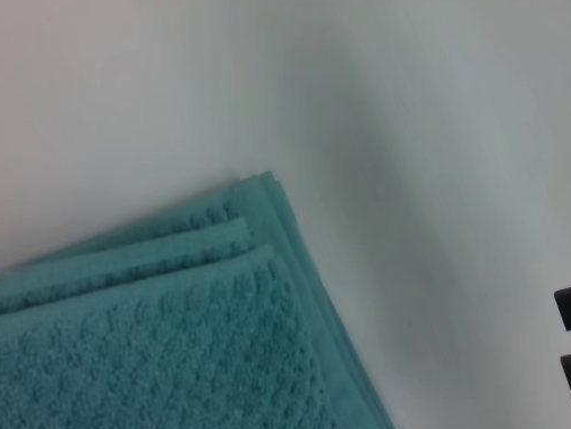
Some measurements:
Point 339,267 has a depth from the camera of 25 cm.
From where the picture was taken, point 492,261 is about 28 cm away.
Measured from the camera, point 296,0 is 26 cm away.
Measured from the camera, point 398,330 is 25 cm away.
